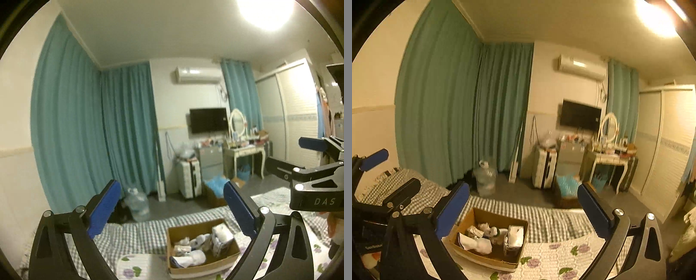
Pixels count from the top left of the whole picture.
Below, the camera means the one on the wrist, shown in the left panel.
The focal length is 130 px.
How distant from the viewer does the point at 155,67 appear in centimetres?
211.3

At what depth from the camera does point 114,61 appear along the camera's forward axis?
6.111 ft

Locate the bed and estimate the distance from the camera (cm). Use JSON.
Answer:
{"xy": [139, 235], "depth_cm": 49.5}

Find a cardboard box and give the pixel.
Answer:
(228,256)

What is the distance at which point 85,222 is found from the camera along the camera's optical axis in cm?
5.9

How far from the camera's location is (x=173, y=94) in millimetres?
2166

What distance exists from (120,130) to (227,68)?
2399mm

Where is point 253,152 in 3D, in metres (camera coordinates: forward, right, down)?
(1.956, 1.411, 0.119)

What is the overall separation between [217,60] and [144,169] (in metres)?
2.61

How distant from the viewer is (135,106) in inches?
83.63

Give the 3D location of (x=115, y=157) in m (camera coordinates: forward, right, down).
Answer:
(2.084, -0.919, 0.210)

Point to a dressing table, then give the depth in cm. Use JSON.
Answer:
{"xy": [245, 151], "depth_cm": 194.4}

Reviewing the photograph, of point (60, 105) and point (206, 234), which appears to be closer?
point (206, 234)

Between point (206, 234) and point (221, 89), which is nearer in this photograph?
point (206, 234)

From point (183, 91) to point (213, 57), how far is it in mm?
1049

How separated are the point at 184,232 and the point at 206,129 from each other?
1972 millimetres

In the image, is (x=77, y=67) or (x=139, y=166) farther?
(x=139, y=166)

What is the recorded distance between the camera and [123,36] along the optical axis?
4.182 ft

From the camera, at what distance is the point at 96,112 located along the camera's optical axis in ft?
5.61

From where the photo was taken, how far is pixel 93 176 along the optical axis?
1.40m

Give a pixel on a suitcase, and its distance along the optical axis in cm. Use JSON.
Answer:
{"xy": [190, 179], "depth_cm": 185.5}
